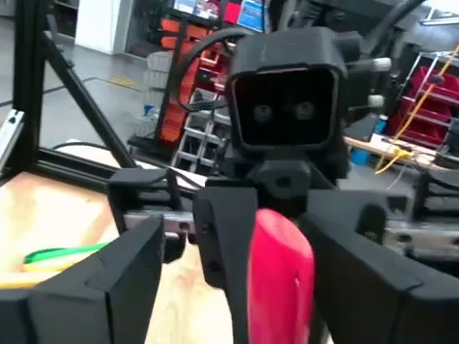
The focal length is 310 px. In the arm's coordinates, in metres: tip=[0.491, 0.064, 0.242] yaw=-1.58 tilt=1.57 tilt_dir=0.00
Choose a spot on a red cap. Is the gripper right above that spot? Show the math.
Red cap: at (280, 267)
Where the gripper would land: below the image
Gap right in the image ~ 0.004 m
Gap up in the image ~ -0.039 m (measured parallel to the ground, though from here the point appears above the landing spot)
Image right, in the arm's axes = (cos(yaw), sin(yaw)) = (cos(-1.58), sin(-1.58)) = (-0.009, -1.000)
Image up, in the arm's axes = (-sin(yaw), cos(yaw)) = (1.000, -0.009)
Move = gap right * image right + gap up * image up = 0.004 * (-0.009, -1.000) + (-0.039) * (1.000, -0.009) = (-0.039, -0.004) m
New position = tip + move = (0.491, 0.064) + (-0.039, -0.004) = (0.452, 0.060) m
Length of the move = sqrt((-0.039)**2 + (-0.004)**2) = 0.039 m
Lined up (within 0.02 m)? 0.039 >= 0.02, so no
